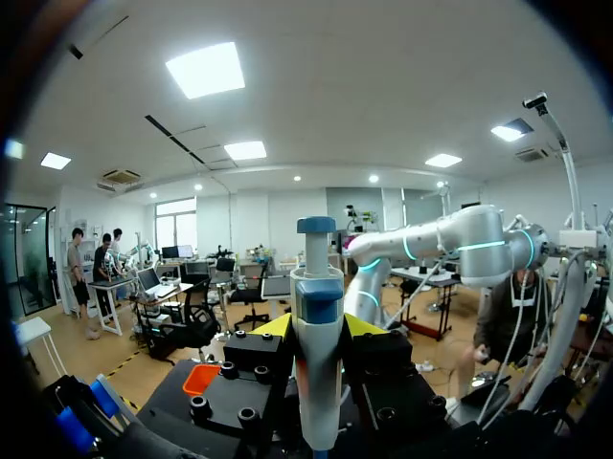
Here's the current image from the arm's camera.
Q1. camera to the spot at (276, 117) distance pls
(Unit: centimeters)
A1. About 207.3 centimeters.

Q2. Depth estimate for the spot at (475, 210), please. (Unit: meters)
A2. About 0.342 meters.

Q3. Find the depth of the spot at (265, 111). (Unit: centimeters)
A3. About 192.0 centimeters.

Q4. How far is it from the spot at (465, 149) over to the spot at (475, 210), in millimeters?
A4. About 3659 millimeters.

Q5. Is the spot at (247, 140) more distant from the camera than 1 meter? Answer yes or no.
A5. Yes.

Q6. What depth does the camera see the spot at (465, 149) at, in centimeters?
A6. About 268.5 centimeters.

